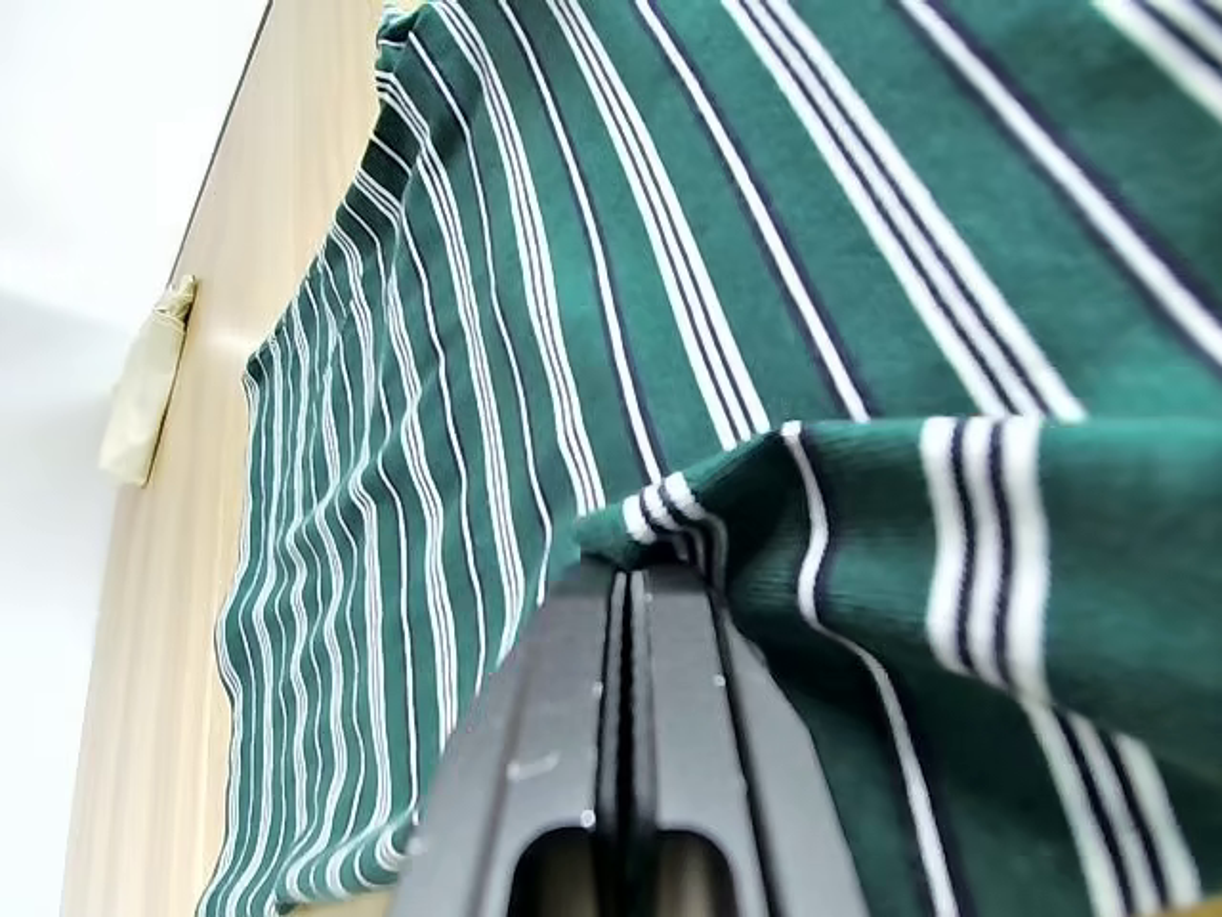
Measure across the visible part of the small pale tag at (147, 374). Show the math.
Actual size ≈ 20.2 cm
Endpoints: (119, 480), (170, 290)
Size in the image = √((170 - 119)² + (480 - 290)²) = 197 px
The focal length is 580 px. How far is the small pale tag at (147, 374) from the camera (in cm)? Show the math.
Depth = focal length · actual size / size in the image = 580 · 20.2 / 197 = 59.5 cm
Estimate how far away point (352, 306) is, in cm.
27.6
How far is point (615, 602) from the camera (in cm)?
7.4
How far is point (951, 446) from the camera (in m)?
0.06
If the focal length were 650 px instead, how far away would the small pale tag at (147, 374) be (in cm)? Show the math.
Depth = focal length · actual size / size in the image = 650 · 20.2 / 197 = 66.6 cm
